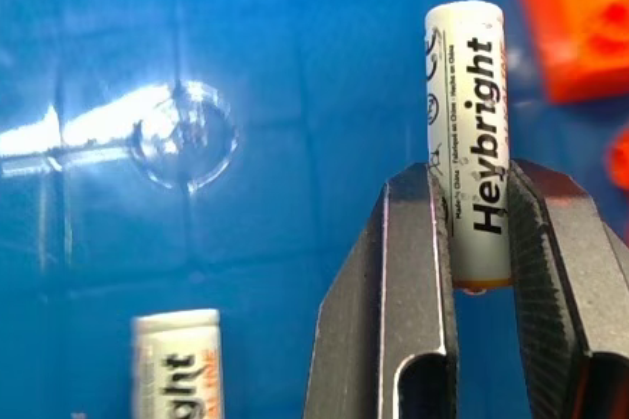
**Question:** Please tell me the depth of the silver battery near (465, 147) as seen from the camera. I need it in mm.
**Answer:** The silver battery near (465, 147) sits about 93 mm away.

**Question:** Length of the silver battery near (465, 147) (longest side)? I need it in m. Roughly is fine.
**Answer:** I'd put the silver battery near (465, 147) at 0.05 m.

